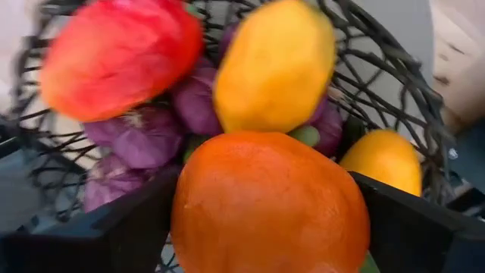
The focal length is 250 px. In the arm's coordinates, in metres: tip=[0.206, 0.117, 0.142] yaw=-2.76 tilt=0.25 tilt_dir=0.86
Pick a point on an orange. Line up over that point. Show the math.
Orange: pixel (270, 201)
Where the gripper would land: (264, 180)
Error right in the image: about 0.006 m
Error up in the image: about 0.015 m, ignoring height (the point only appears below the landing spot because of the viewpoint)
Image right, in the arm's axes = (cos(yaw), sin(yaw)) = (cos(-2.76), sin(-2.76)) = (-0.928, -0.372)
Image up, in the arm's axes = (-sin(yaw), cos(yaw)) = (0.372, -0.928)
Move = error right * image right + error up * image up = 0.006 * (-0.928, -0.372) + 0.015 * (0.372, -0.928) = (0.000, -0.016) m
Target = tip + move = (0.206, 0.117) + (0.000, -0.016) = (0.206, 0.101) m
Length of the move = sqrt(0.000^2 + (-0.016)^2) = 0.016 m
Lined up already (within 0.02 m)? 0.016 < 0.02, so yes
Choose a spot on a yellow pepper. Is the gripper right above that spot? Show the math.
Yellow pepper: pixel (273, 64)
Where the gripper would land: (264, 180)
Error right in the image: about -0.001 m
Error up in the image: about 0.046 m
Image right, in the arm's axes = (cos(yaw), sin(yaw)) = (cos(-2.76), sin(-2.76)) = (-0.928, -0.372)
Image up, in the arm's axes = (-sin(yaw), cos(yaw)) = (0.372, -0.928)
Move = error right * image right + error up * image up = -0.001 * (-0.928, -0.372) + 0.046 * (0.372, -0.928) = (0.018, -0.042) m
Target = tip + move = (0.206, 0.117) + (0.018, -0.042) = (0.224, 0.075) m
Length of the move = sqrt(0.018^2 + (-0.042)^2) = 0.046 m
Lined up (within 0.02 m)? 0.046 >= 0.02, so no
